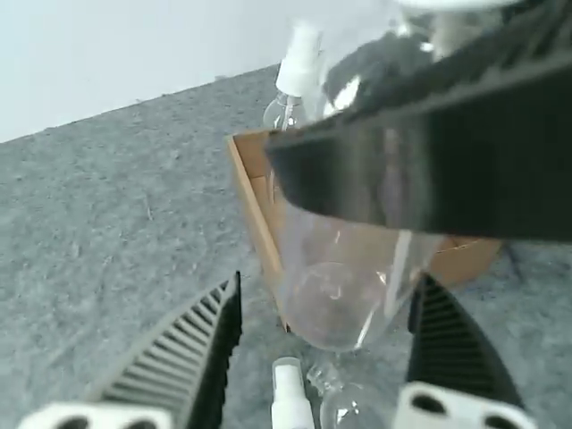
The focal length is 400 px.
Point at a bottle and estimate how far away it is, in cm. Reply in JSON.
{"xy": [284, 113], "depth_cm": 31.3}
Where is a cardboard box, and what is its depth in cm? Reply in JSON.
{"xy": [461, 258], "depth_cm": 29.7}
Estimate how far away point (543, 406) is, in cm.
26.3
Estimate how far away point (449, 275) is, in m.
0.309
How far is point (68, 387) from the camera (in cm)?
28.3
